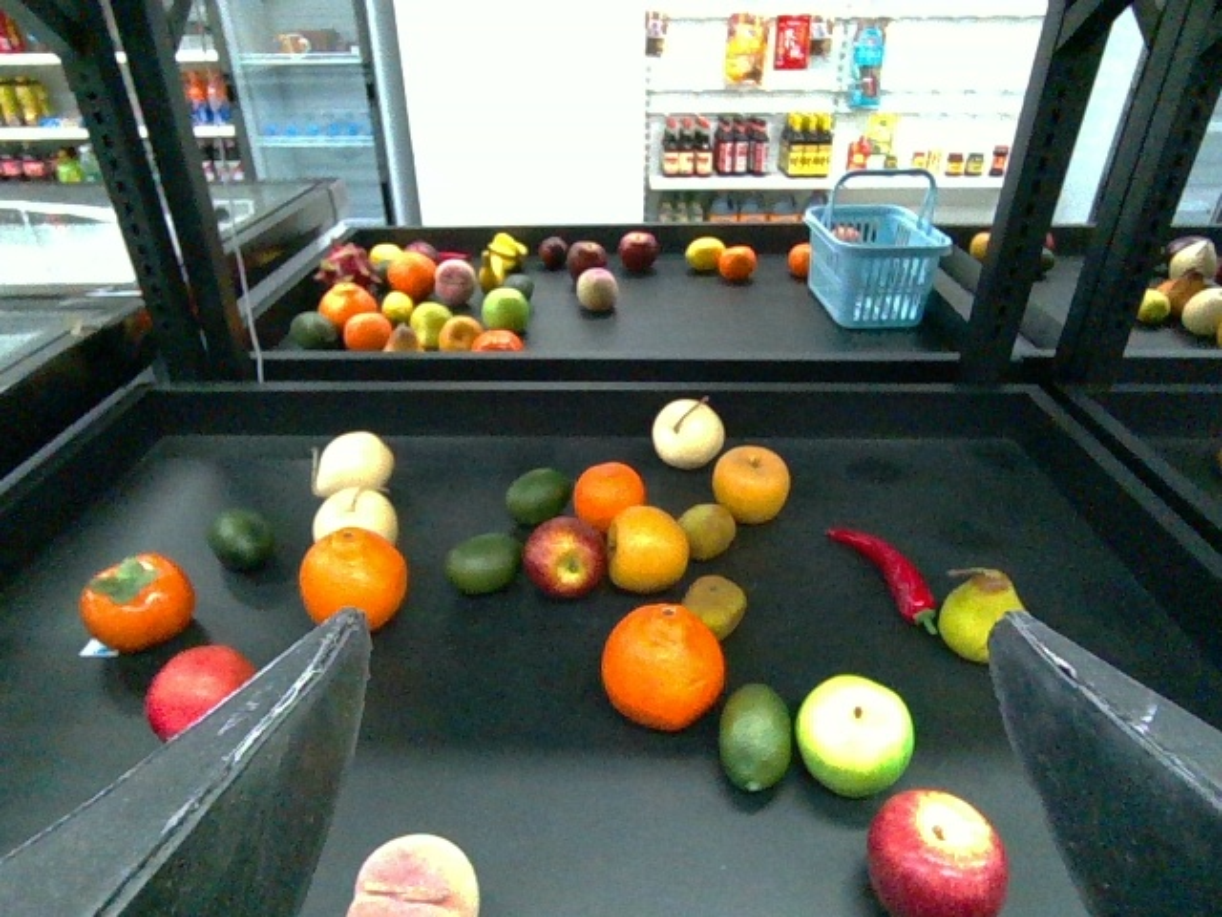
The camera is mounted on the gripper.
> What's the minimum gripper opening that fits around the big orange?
95 millimetres
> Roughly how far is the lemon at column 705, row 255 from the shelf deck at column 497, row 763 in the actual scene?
1422 millimetres
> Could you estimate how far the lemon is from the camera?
1776 millimetres
